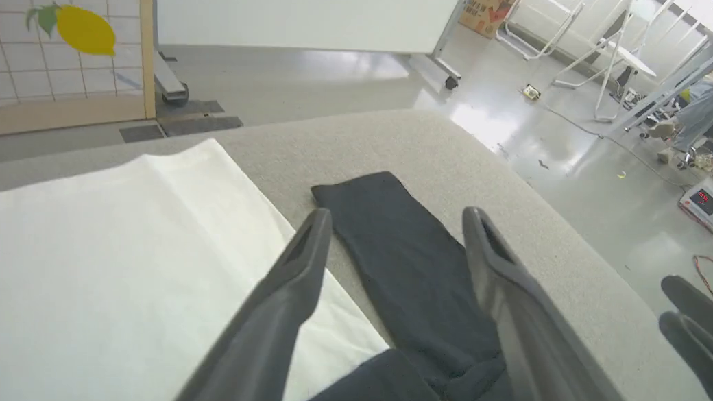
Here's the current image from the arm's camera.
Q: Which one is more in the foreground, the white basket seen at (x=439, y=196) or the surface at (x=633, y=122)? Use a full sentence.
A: I can't spot any white basket.
